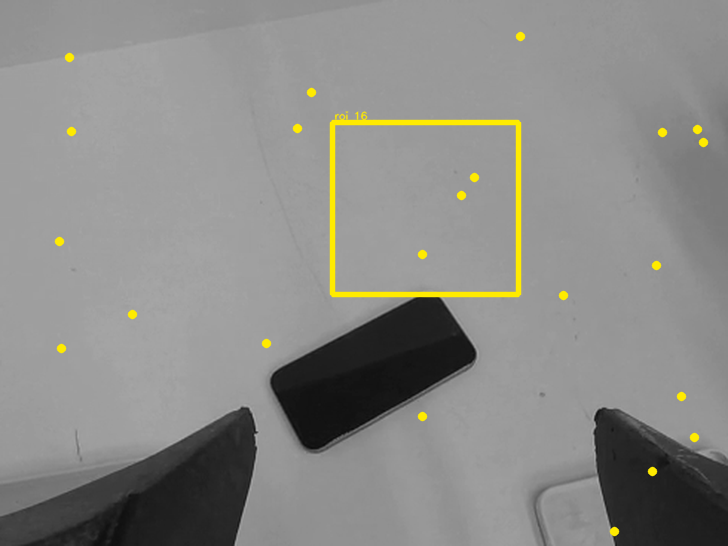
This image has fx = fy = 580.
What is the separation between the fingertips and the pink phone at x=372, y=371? 29.1 cm
